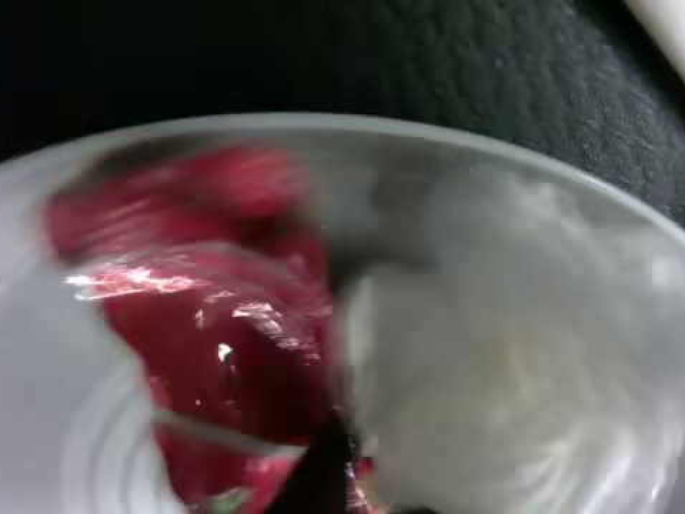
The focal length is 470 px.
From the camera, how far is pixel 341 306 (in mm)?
80

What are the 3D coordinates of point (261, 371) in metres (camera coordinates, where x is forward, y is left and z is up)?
(0.085, 0.014, -0.021)

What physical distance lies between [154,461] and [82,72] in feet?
0.237

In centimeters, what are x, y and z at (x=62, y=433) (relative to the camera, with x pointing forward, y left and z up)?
(9.1, 5.2, -3.3)

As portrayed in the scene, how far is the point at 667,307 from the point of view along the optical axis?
3.21 inches

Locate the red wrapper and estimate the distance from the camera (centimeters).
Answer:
[194, 330], 8.1 centimeters

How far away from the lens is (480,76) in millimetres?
70

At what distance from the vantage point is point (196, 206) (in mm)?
71

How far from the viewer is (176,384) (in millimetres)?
86

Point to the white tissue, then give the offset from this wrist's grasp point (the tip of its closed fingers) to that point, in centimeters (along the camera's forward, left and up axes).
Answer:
(521, 356), offset (-1.5, -2.5, 1.6)

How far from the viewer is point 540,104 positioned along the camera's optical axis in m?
0.072

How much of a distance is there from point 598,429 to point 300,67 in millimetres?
86

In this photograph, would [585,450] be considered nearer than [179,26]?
No

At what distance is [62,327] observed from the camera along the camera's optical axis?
8.1 cm

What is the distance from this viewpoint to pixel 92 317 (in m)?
0.080

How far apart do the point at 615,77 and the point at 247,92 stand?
0.188ft
